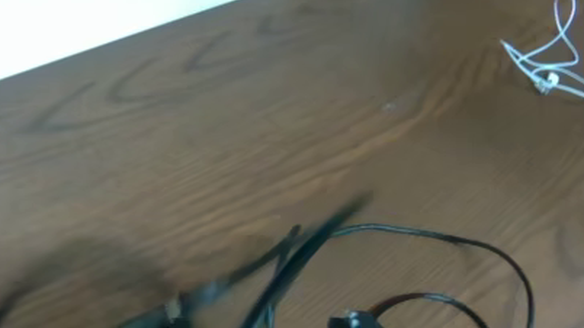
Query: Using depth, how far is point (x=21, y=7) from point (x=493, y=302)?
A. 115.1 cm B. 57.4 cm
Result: B
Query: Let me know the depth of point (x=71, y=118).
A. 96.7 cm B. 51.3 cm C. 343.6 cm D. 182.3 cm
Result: B
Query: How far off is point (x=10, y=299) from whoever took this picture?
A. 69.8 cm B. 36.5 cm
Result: B
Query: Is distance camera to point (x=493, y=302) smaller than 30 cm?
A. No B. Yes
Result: A
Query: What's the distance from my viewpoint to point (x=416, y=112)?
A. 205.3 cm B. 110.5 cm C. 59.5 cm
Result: C
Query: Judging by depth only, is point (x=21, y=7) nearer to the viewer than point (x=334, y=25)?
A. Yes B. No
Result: A
